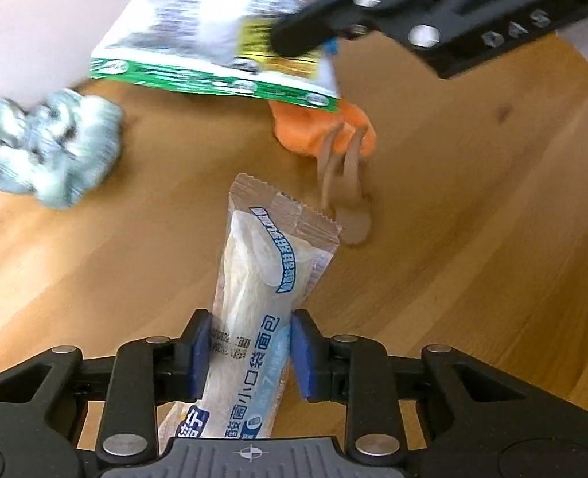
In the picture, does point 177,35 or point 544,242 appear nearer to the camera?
point 177,35

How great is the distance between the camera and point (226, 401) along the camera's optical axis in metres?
0.14

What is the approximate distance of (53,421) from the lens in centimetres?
6.5

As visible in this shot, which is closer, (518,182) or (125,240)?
(125,240)

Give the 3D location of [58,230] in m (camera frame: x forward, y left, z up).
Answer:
(0.216, 0.132, 0.003)

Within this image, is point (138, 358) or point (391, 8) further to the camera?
point (391, 8)

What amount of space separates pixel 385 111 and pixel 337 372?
20.7cm

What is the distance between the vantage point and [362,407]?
2.96 inches

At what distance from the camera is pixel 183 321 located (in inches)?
8.13

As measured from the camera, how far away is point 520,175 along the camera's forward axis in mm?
261

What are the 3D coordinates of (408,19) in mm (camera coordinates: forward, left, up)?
(138, -43, 79)

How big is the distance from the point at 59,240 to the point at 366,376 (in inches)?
7.69

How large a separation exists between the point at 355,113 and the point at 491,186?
10.2 centimetres

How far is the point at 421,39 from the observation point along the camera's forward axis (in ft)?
0.44

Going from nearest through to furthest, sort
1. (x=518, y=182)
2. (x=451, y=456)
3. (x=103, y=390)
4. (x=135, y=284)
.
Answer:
(x=451, y=456), (x=103, y=390), (x=135, y=284), (x=518, y=182)

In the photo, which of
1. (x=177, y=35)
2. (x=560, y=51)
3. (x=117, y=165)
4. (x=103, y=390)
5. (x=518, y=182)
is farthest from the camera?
(x=560, y=51)

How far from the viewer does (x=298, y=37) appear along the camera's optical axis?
0.17 m

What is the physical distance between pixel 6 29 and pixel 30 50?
21 millimetres

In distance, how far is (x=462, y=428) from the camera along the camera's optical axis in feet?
0.21

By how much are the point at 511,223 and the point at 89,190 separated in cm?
25.8

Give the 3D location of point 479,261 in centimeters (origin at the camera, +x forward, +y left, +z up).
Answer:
(23.5, -10.9, -1.4)

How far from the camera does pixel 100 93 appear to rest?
0.25 meters
